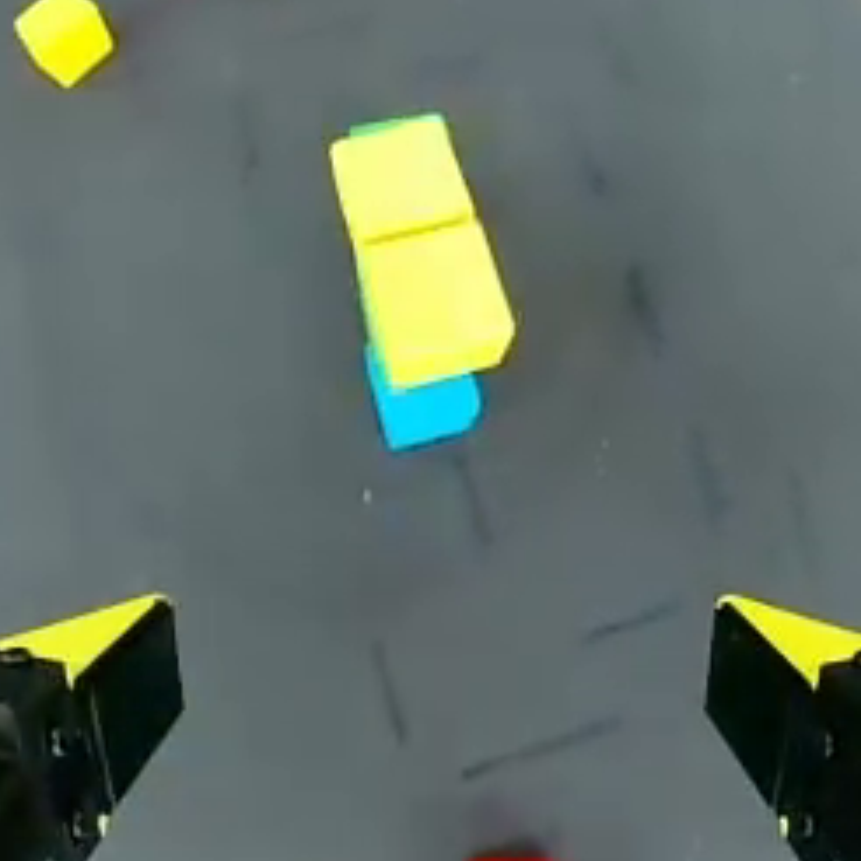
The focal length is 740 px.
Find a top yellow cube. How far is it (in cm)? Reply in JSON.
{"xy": [397, 173], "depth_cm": 18.5}
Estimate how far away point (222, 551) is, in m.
0.237
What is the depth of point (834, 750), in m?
0.067
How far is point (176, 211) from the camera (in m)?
0.272
